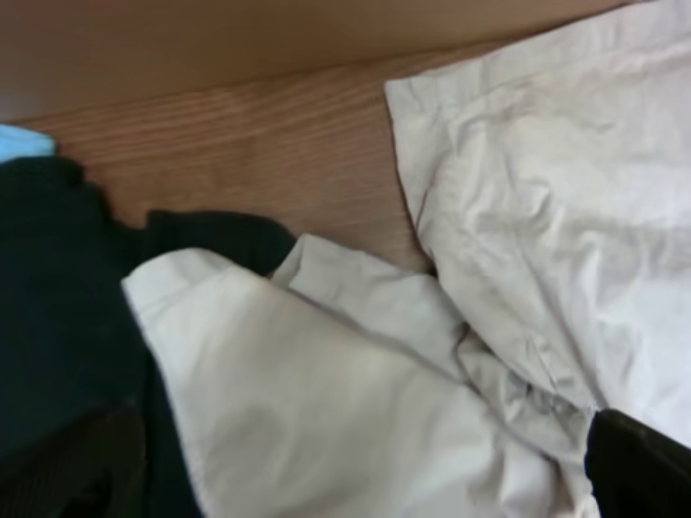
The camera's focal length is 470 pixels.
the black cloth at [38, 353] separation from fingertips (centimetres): 31
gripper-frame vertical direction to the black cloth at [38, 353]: down
